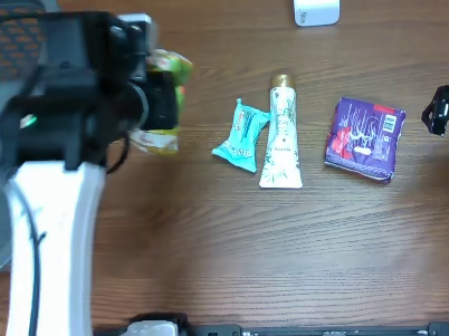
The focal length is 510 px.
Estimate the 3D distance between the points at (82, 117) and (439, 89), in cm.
46.7
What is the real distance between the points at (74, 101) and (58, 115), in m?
0.02
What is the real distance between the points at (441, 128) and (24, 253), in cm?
51.9
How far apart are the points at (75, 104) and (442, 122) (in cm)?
47.3
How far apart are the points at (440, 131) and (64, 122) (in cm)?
47.8
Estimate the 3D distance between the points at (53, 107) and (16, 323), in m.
0.17
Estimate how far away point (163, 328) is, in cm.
65.1
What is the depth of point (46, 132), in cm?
41.6
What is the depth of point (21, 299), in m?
0.39
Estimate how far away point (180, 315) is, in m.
0.70
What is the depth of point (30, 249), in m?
0.40
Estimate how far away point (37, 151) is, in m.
0.41
